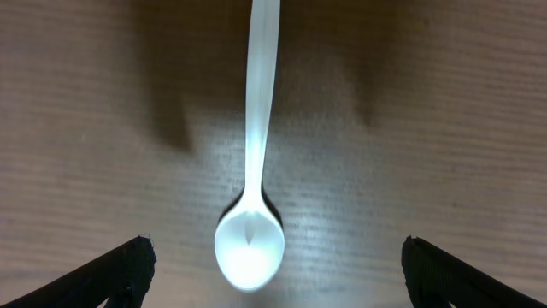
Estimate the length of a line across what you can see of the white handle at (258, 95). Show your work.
Real size ≈ 1.1 cm
Opposite edges: (246, 95), (272, 97)
Size in the image = √((272 − 246)² + (97 − 95)²) = 26 px
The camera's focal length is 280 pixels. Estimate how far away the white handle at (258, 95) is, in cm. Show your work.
Depth = focal length × real size ÷ size in the image = 280 × 1.1 ÷ 26 = 11.8 cm
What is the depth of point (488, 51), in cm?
11.6
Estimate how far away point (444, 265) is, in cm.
7.2
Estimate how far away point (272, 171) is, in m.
0.135
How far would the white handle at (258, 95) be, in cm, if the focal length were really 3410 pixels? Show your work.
Depth = focal length × real size ÷ size in the image = 3410 × 1.1 ÷ 26 = 144.3 cm
